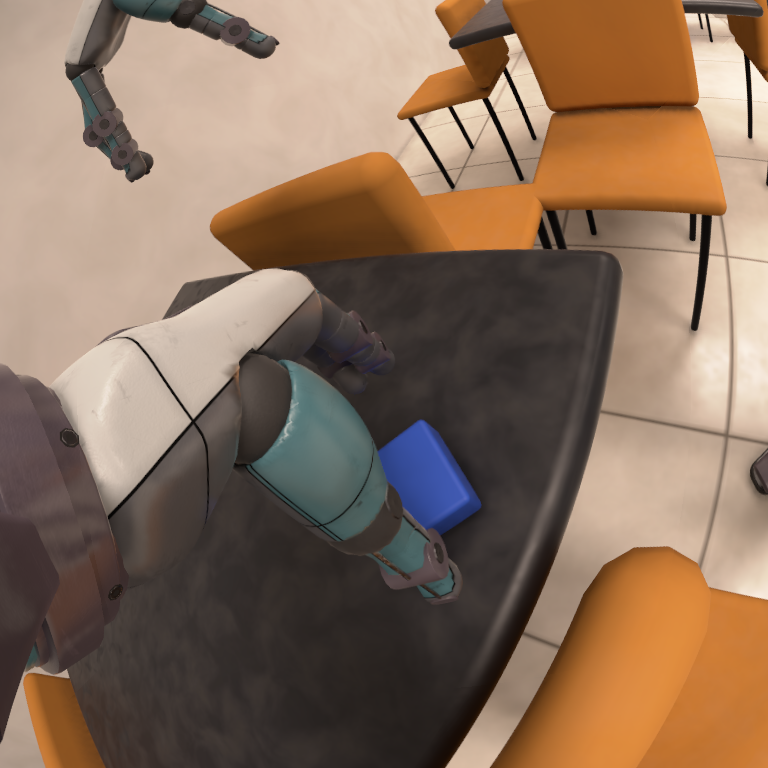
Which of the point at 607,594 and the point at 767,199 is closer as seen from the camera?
the point at 607,594

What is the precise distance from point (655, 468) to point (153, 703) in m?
1.068

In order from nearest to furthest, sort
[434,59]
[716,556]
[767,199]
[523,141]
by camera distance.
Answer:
1. [716,556]
2. [767,199]
3. [523,141]
4. [434,59]

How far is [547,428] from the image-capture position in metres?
0.239

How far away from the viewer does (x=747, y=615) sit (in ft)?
0.827

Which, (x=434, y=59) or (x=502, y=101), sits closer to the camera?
(x=502, y=101)

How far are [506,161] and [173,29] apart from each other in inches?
65.87

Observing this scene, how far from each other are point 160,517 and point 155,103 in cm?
176.0

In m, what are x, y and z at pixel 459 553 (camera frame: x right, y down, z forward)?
(0.049, 0.109, 0.232)

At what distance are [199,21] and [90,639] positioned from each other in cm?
34.0

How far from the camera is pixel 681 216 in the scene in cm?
99.4

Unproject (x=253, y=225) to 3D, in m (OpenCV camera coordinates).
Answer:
(-0.203, -0.246, 0.551)

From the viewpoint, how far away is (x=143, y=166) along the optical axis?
24.4cm

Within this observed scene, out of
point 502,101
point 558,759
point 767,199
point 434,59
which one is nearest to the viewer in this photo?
point 558,759

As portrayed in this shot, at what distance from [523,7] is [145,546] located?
43.91 inches

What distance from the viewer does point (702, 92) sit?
1.121 m

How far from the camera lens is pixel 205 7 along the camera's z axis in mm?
166

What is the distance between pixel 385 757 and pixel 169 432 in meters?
0.270

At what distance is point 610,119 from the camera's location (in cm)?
71.8

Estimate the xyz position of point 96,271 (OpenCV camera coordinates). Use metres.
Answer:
(-1.037, -0.406, 1.104)

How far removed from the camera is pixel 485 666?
0.189 m

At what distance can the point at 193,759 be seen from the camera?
23.7 cm

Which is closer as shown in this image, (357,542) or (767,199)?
(357,542)
